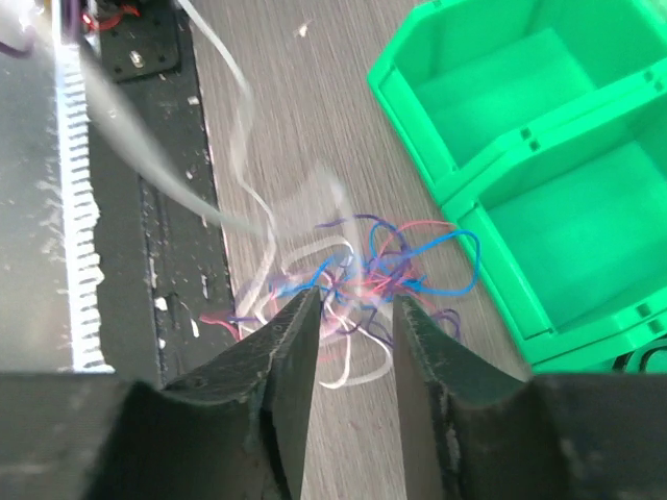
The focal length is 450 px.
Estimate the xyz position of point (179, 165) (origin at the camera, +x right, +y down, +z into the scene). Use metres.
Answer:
(-0.128, -0.071, 0.386)

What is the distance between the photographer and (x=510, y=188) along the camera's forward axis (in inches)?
11.97

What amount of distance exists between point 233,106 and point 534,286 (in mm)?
286

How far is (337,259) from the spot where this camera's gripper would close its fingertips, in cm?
19.8

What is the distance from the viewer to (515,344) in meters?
0.313

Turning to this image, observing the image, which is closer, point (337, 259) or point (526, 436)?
point (526, 436)

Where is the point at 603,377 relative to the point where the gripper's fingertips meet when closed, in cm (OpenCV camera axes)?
(1.4, -0.7, -11.6)

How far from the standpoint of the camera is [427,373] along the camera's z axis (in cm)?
8.0

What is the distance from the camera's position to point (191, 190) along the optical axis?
0.379m

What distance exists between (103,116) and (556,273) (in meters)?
0.397

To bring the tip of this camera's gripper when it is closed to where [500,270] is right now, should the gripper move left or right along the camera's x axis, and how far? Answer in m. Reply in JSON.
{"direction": "right", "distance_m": 0.101}

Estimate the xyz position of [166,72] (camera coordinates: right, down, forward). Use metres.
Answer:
(-0.148, -0.158, 0.409)

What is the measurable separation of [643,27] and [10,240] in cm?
50.2

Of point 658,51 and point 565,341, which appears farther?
point 658,51

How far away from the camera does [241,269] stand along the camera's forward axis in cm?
35.6

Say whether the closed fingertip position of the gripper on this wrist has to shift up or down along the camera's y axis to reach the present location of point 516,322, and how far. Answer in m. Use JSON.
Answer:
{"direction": "down", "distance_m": 0.029}

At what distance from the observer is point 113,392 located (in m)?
0.035

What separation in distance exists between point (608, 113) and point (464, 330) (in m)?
0.170

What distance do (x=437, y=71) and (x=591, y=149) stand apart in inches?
5.35

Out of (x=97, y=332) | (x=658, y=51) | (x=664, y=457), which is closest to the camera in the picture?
(x=664, y=457)

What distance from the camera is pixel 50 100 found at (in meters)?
0.419

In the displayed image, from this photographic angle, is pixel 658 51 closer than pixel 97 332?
Yes

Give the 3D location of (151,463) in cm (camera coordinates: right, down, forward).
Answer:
(-1.6, 1.9, 4.1)

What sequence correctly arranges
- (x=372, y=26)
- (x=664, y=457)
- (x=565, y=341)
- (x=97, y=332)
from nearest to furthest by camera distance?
(x=664, y=457) → (x=565, y=341) → (x=97, y=332) → (x=372, y=26)

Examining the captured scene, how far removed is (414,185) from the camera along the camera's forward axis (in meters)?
0.354

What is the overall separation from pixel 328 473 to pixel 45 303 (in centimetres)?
25.7

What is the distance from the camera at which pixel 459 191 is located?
0.978 ft
